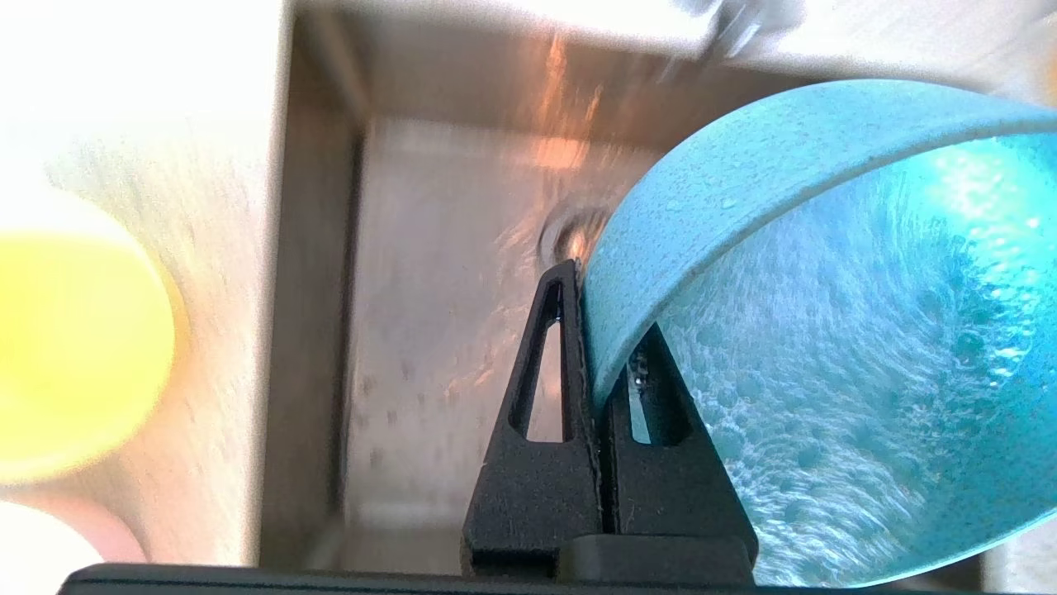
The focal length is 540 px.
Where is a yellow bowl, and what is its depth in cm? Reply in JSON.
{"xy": [86, 300], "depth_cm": 27.9}
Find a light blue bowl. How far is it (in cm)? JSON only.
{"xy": [827, 245], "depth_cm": 13.9}
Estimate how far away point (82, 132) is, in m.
0.28
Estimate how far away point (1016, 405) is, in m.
0.13
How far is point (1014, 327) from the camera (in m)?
0.13
